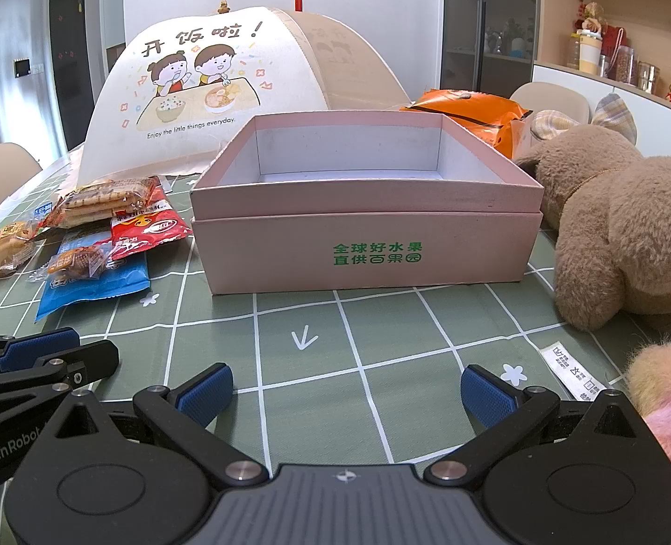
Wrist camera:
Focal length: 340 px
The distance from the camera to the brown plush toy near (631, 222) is 5 inches.
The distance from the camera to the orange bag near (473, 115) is 14 inches.
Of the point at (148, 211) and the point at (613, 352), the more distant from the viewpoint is the point at (148, 211).
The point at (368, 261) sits 8 inches from the camera.
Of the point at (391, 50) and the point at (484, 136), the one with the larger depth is the point at (391, 50).
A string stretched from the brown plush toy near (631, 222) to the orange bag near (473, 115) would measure 11 inches.
